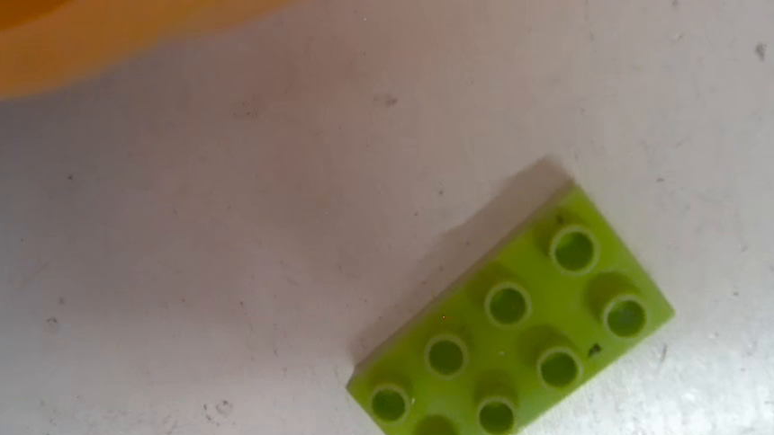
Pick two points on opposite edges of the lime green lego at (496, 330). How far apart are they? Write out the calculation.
Physical span ~ 3.1 cm
Opposite edges: (459, 282), (553, 405)
Span in the image = sqrt((553 - 459)**2 + (405 - 282)**2) = 155 px
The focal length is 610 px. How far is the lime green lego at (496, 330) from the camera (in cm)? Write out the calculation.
Depth = focal length * physical span / span in the image = 610 * 3.1 / 155 = 12.2 cm
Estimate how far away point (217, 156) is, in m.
0.132
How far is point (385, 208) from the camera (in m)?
0.131
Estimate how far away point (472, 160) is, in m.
0.126
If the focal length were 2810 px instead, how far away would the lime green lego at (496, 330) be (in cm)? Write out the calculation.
Depth = focal length * physical span / span in the image = 2810 * 3.1 / 155 = 56.2 cm
